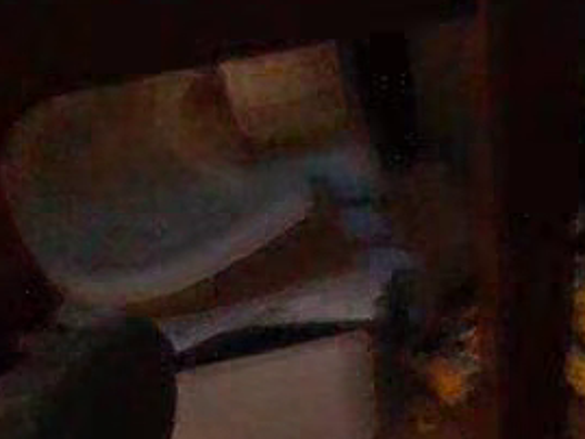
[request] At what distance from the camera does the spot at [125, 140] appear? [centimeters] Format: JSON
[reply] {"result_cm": 104.8}
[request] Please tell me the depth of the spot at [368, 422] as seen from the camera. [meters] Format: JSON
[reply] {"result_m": 0.975}
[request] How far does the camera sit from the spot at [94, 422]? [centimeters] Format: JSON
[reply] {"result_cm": 7.8}
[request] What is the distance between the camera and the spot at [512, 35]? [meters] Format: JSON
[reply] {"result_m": 0.507}
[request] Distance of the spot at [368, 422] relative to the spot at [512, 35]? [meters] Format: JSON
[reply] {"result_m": 0.575}
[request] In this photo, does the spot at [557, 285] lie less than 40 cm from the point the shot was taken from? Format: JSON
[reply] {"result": false}
